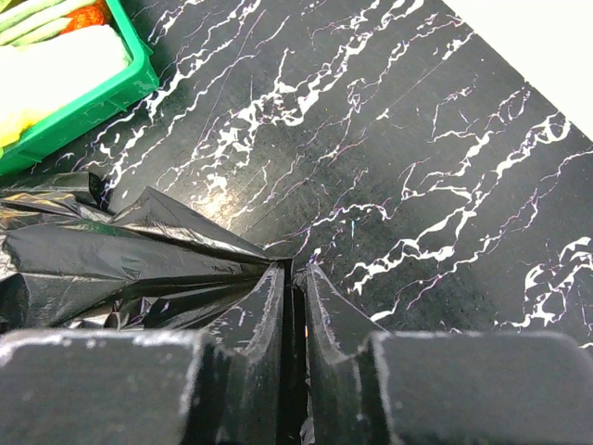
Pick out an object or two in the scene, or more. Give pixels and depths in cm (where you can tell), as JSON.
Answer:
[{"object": "black marble tabletop", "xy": [417, 176], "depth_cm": 38.4}, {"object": "trash bag", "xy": [111, 264]}]

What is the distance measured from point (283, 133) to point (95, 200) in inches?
9.14

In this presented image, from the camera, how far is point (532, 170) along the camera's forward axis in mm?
368

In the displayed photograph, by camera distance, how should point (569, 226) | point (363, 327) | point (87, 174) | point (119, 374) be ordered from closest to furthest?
point (119, 374) < point (363, 327) < point (569, 226) < point (87, 174)

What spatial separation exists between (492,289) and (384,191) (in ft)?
0.48

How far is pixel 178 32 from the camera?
433 mm

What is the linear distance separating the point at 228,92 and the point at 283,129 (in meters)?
0.08

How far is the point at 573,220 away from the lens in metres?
0.36

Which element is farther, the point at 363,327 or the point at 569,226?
the point at 569,226

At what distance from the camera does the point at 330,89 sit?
15.85 inches

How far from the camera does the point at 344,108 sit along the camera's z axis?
1.309 ft

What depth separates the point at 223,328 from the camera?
8.2 cm

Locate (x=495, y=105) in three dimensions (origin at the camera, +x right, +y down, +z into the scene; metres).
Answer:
(0.205, -0.127, 0.377)

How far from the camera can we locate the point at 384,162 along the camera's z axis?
15.32 inches

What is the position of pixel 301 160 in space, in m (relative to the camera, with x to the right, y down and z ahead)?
(0.002, -0.072, 0.402)

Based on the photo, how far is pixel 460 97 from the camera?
383 mm

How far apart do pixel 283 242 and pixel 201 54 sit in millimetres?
244

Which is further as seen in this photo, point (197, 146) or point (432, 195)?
point (197, 146)
